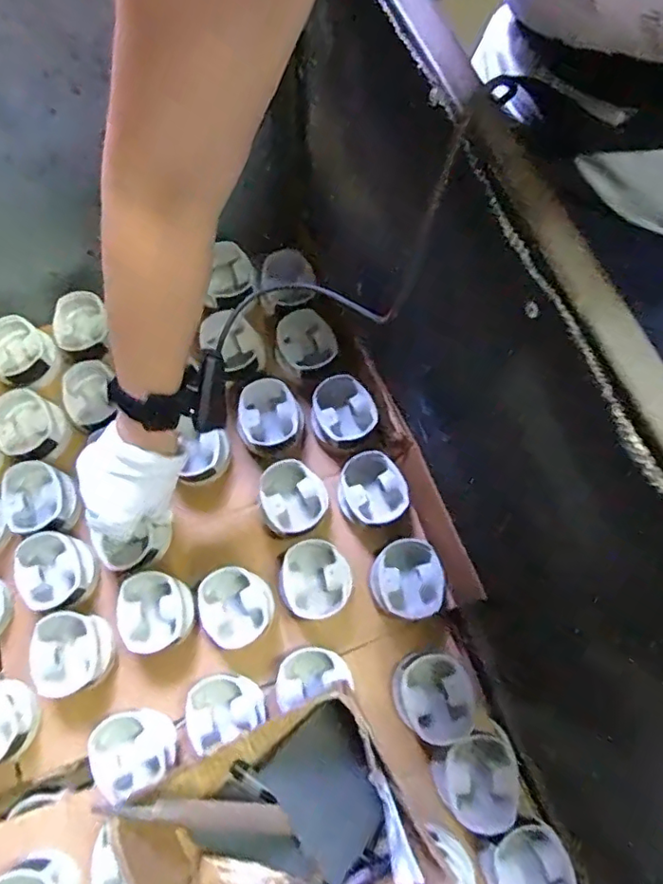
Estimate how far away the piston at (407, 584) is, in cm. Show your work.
Edges: (408, 538), (408, 621)
True size ≈ 8.6 cm
Size in pixels = 621 − 538 = 83 px
Focal length ≈ 560 px
Depth = focal length × true size / size in pixels = 560 × 8.6 / 83 = 58.0 cm
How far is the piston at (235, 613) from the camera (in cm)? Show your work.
Edges: (235, 566), (235, 650)
True size ≈ 8.7 cm
Size in pixels = 650 − 566 = 84 px
Depth = focal length × true size / size in pixels = 560 × 8.7 / 84 = 58.0 cm
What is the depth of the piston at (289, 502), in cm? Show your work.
Edges: (291, 459), (291, 537)
True size ≈ 8.5 cm
Size in pixels = 537 − 459 = 78 px
Depth = focal length × true size / size in pixels = 560 × 8.5 / 78 = 61.0 cm
